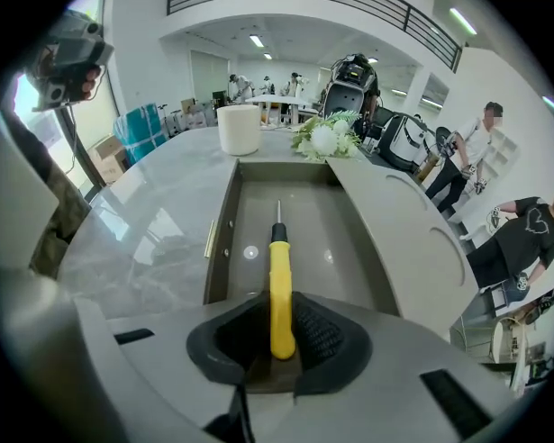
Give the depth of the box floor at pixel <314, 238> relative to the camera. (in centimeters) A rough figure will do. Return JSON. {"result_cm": 16}
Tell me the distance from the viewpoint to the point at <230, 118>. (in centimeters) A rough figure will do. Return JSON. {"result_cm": 21}
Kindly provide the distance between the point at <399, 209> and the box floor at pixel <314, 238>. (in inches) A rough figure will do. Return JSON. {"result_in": 5}
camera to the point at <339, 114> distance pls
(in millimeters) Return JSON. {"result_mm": 244}
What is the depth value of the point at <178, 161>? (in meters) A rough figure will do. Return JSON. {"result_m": 0.27}
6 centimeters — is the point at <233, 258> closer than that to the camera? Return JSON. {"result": false}
